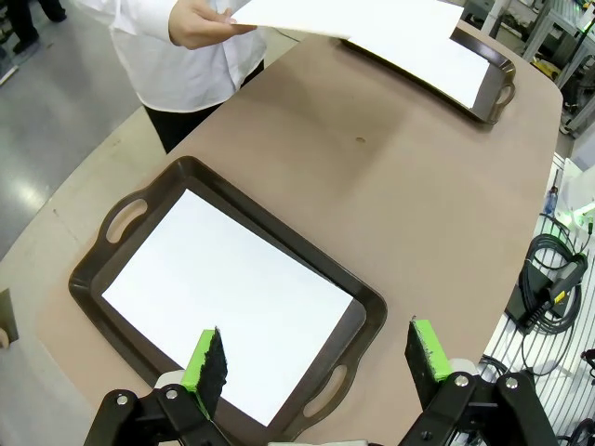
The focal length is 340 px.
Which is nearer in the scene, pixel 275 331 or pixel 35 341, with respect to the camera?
pixel 275 331

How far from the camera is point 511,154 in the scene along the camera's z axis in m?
0.572

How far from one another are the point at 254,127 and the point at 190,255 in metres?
0.243

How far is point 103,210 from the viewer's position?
1422mm

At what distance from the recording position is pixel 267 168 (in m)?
0.530

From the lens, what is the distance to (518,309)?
0.593 meters

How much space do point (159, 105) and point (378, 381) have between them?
684 millimetres

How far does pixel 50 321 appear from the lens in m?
0.424

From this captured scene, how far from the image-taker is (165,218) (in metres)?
0.489

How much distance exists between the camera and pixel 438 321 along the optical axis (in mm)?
452

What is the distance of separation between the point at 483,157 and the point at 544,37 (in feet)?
5.445

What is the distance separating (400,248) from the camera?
491mm

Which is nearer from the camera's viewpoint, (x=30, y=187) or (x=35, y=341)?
(x=35, y=341)

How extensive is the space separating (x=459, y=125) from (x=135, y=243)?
61.8cm

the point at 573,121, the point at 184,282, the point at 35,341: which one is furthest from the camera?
the point at 573,121

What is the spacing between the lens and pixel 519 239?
0.505 meters

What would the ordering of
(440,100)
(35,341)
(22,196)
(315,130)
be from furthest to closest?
(22,196), (35,341), (440,100), (315,130)

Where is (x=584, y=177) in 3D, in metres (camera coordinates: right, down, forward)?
(0.754, -0.129, 0.642)

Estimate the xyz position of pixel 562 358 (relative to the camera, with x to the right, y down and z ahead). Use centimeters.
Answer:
(61.8, 30.4, 56.1)

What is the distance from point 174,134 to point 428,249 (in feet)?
2.135

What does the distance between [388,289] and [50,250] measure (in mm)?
1589

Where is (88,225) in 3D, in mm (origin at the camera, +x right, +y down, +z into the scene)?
(-985, -9, 1390)

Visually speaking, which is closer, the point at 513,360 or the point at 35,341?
the point at 513,360
